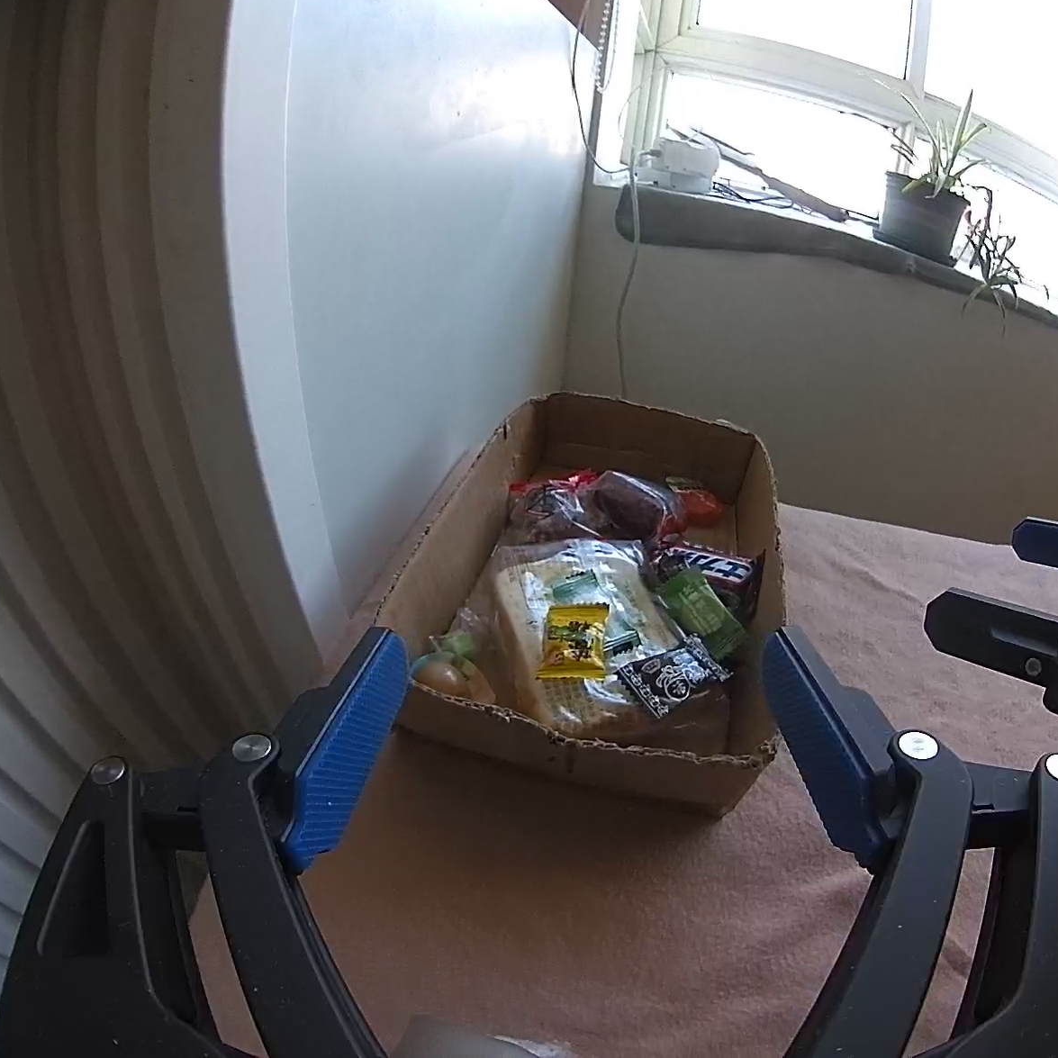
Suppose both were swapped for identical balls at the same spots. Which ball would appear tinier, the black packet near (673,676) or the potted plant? the potted plant
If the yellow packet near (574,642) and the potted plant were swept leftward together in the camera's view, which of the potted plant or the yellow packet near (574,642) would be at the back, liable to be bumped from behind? the potted plant
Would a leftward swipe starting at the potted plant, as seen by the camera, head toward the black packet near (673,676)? yes
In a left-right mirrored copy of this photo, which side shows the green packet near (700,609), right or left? left
